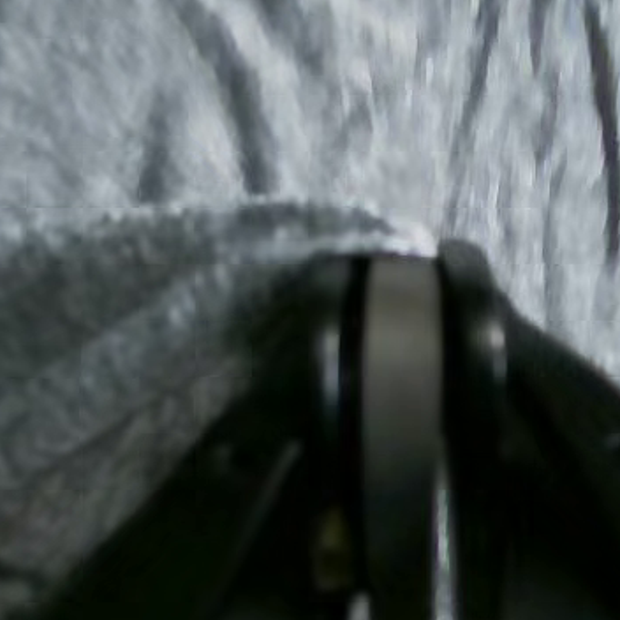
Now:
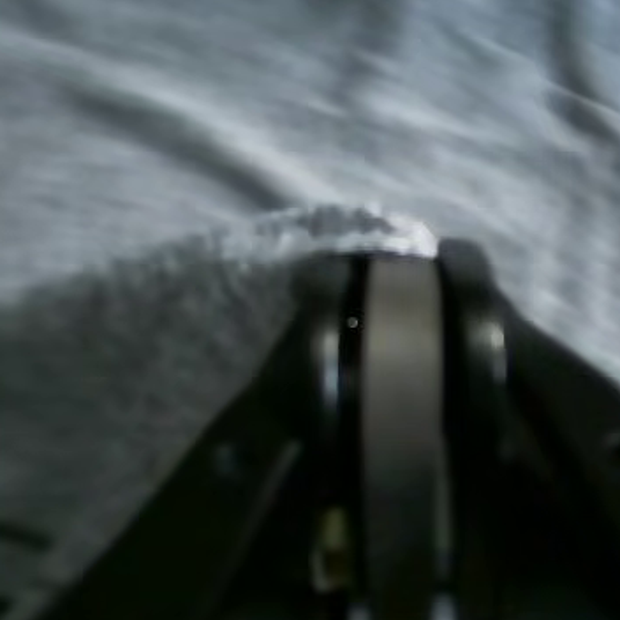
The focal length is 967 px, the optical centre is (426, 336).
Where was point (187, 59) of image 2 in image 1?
out of view
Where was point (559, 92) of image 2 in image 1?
out of view
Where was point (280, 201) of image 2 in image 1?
out of view
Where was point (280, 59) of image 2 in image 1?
out of view
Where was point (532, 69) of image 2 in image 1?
out of view
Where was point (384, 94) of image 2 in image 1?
out of view
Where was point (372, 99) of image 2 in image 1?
out of view
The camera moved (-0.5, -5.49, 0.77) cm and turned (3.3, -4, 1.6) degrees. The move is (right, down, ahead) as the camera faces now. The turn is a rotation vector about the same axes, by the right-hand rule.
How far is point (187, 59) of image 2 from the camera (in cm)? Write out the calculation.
Same point in image 1: out of view, so can't triangulate
Depth: about 25.3 cm
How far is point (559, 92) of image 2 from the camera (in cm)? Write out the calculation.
Same point in image 1: out of view, so can't triangulate
Depth: about 26.4 cm
